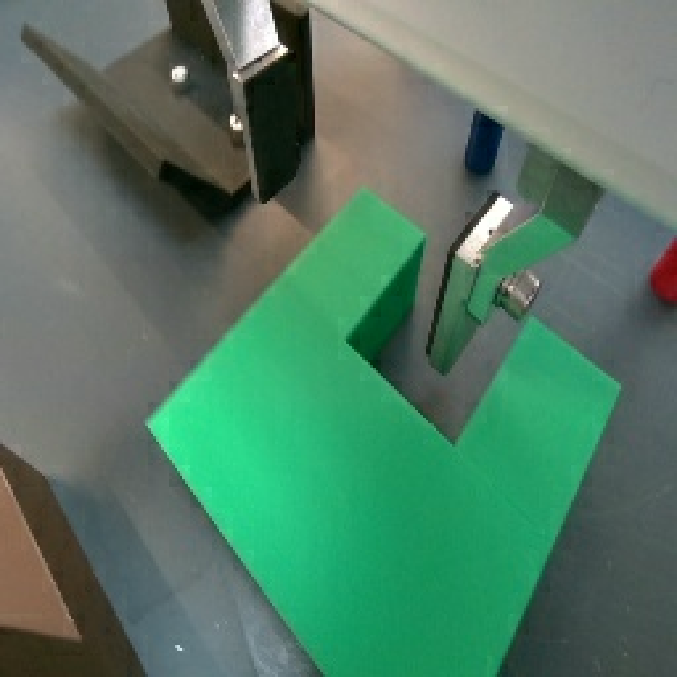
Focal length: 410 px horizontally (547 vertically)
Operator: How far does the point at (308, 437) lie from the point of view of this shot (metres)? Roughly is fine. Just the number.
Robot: 0.12
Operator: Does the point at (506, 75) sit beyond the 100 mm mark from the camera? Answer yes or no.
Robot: no
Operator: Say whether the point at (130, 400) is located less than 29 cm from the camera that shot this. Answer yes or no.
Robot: yes
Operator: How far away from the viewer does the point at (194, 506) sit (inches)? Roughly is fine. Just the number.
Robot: 5
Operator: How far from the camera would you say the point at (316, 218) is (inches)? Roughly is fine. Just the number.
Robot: 8
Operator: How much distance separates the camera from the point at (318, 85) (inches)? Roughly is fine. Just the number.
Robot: 9
